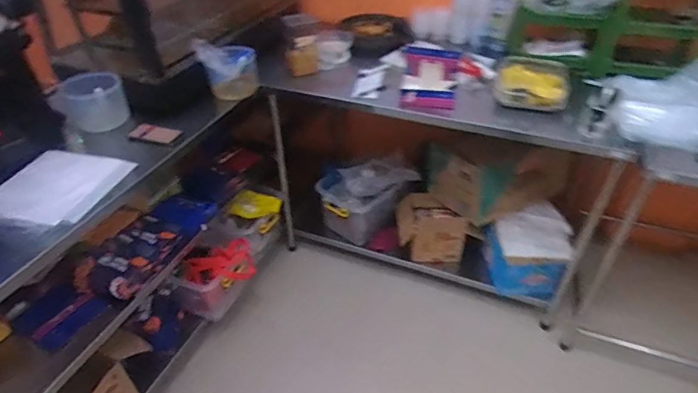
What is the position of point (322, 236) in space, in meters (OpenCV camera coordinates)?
(-0.122, 0.184, 2.047)

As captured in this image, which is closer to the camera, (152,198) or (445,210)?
(152,198)

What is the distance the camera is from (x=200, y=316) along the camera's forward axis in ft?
5.46

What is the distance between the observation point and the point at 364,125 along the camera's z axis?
6.955 feet

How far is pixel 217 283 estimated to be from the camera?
160.2cm

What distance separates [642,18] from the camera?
1683mm

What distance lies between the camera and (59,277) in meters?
1.45

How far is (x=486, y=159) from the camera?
178.5 centimetres

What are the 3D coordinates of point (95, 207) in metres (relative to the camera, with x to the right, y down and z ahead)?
(-0.642, 0.028, 1.132)

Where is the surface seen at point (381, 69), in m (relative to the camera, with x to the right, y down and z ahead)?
(0.124, -0.482, 1.701)

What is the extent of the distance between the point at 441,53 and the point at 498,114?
29.1cm

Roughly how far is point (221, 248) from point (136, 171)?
575 mm

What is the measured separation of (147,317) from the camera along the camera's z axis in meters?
1.61

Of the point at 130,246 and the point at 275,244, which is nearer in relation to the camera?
the point at 130,246

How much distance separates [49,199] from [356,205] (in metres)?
1.10

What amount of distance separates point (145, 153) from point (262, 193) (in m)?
0.55

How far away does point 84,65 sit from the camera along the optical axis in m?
1.53

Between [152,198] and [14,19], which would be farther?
[152,198]

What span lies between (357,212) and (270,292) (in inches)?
22.70

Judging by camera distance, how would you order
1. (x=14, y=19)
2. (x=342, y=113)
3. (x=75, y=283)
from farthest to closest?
(x=342, y=113) → (x=75, y=283) → (x=14, y=19)

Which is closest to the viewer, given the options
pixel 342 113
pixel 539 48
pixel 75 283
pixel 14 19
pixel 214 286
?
pixel 14 19

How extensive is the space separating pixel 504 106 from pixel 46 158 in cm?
141.0

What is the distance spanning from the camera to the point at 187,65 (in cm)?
150.3
